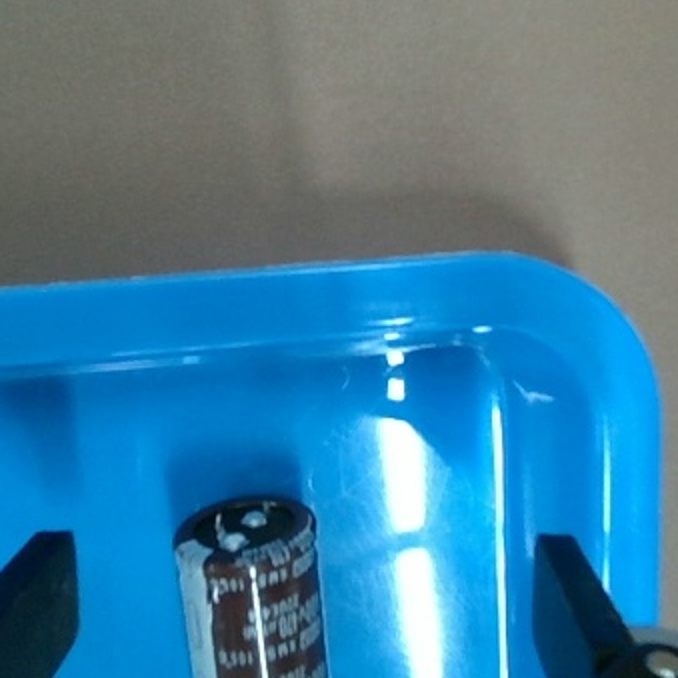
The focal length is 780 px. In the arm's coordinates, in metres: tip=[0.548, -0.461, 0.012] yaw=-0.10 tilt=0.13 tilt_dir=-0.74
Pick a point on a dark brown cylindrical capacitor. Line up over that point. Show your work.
Dark brown cylindrical capacitor: pixel (253, 635)
Where the gripper would land: (305, 577)
Offset right in the image ≈ -0.012 m
Offset up in the image ≈ -0.004 m
Image right, in the arm's axes = (cos(yaw), sin(yaw)) = (cos(-0.10), sin(-0.10)) = (0.995, -0.100)
Image up, in the arm's axes = (-sin(yaw), cos(yaw)) = (0.100, 0.995)
Move = offset right × image right + offset up × image up = -0.012 × (0.995, -0.100) + (-0.004) × (0.100, 0.995) = (-0.012, -0.003) m
New position = tip + move = (0.548, -0.461) + (-0.012, -0.003) = (0.536, -0.464) m
Distance to move = √((-0.012)² + (-0.003)²) = 0.012 m
Lined up to begin with (within 0.02 m)? 0.012 < 0.02, so yes
